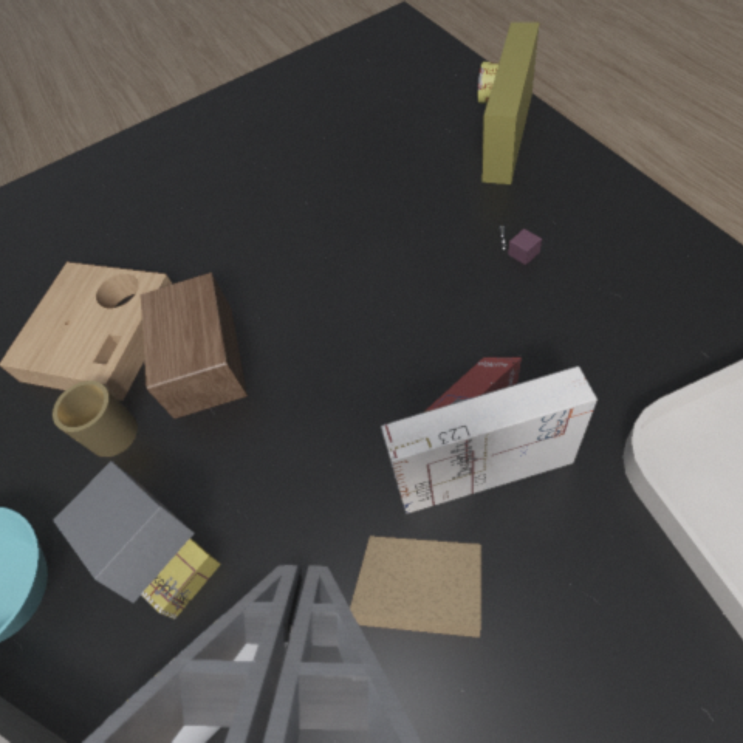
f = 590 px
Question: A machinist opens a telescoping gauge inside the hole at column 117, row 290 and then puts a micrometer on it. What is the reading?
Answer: 41 mm

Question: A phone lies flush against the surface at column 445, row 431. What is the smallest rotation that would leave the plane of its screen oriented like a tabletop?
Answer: 0°

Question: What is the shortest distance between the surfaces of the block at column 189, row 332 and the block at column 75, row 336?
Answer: 6 mm

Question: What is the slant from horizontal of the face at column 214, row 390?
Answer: 90°

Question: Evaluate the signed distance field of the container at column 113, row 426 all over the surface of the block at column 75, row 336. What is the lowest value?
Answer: 9 mm

